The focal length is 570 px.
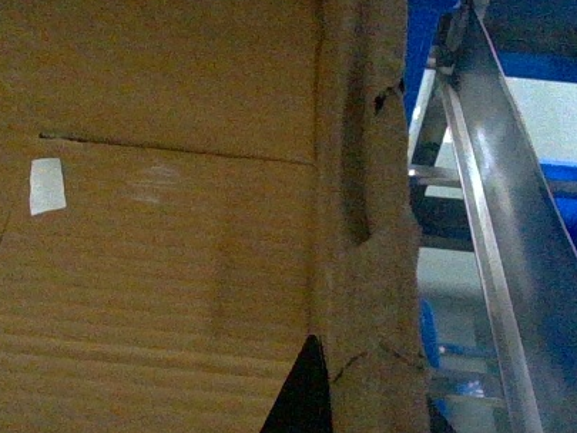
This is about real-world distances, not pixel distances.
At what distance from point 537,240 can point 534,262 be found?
0.052 feet

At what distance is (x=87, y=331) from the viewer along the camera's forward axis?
0.831ft

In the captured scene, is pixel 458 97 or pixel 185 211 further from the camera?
pixel 458 97

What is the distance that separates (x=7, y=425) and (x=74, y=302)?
0.186ft

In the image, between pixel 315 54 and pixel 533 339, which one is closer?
pixel 315 54

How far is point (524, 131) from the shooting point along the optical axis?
1.444 ft

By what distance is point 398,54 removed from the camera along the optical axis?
8.2cm

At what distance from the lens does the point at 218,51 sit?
0.741 feet

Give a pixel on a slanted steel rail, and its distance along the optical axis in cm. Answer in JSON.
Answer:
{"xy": [537, 338], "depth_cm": 36.9}

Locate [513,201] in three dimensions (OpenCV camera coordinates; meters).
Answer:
(0.174, -0.012, 0.441)

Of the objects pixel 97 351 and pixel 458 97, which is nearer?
pixel 97 351

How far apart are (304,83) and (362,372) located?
0.188m

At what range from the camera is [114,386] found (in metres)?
0.242

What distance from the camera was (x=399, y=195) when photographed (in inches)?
2.80

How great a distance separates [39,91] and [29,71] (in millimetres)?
15

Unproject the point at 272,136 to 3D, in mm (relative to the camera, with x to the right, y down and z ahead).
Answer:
(-8, -39, 277)

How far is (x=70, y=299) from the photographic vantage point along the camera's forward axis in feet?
0.854

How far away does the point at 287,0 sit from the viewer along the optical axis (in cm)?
19.7
